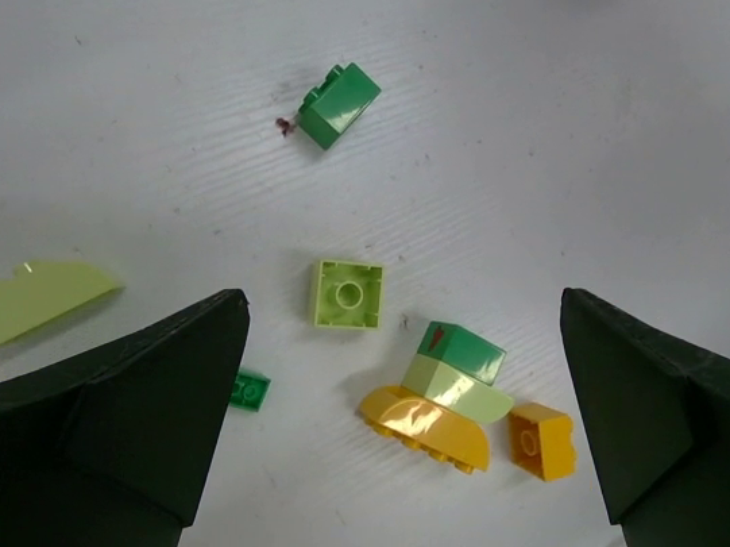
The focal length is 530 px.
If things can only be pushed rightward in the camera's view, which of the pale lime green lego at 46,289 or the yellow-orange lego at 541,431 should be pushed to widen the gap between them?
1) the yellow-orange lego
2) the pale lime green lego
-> 1
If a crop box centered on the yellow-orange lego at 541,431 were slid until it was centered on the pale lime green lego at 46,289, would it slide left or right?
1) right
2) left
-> 2
